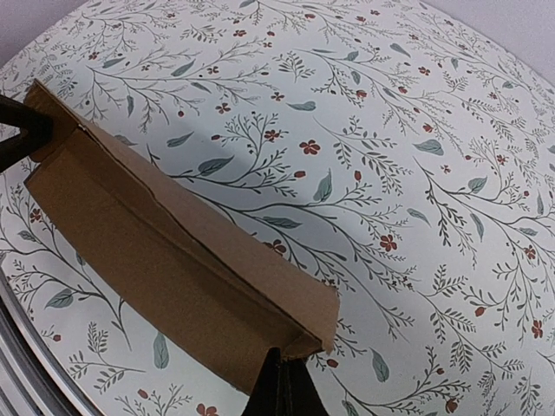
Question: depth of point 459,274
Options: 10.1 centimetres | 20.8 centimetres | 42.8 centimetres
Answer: 20.8 centimetres

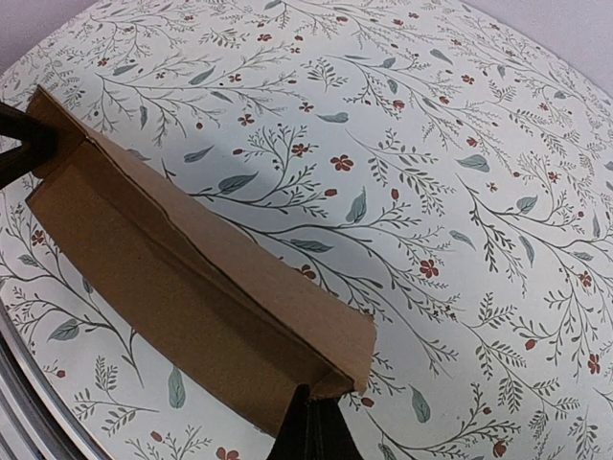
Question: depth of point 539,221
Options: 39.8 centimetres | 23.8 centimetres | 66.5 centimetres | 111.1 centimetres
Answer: 23.8 centimetres

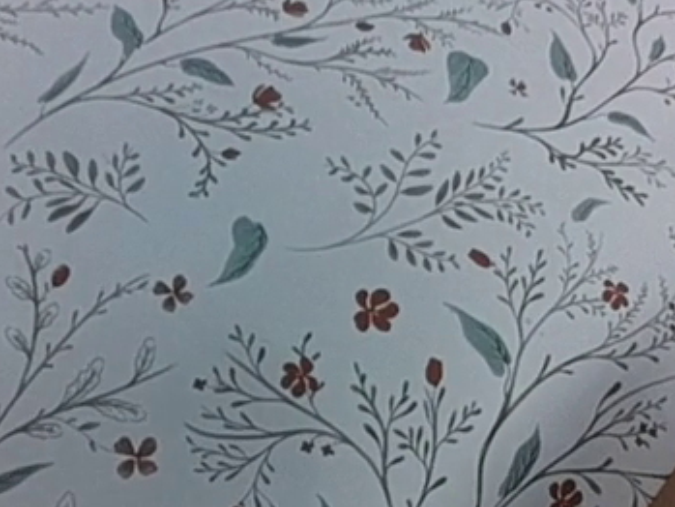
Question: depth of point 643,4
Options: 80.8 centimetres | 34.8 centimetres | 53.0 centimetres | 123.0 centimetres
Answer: 34.8 centimetres

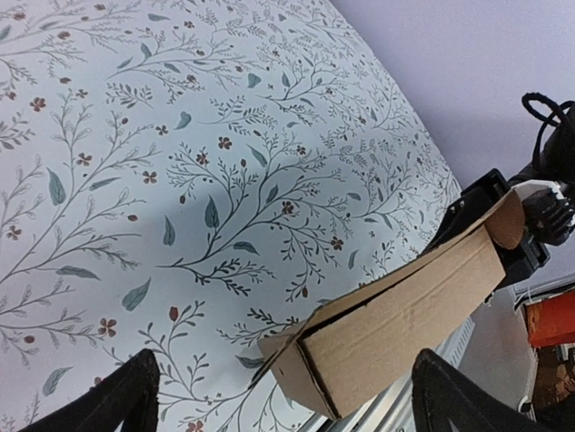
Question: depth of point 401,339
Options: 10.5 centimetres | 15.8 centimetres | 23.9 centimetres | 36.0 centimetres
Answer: 15.8 centimetres

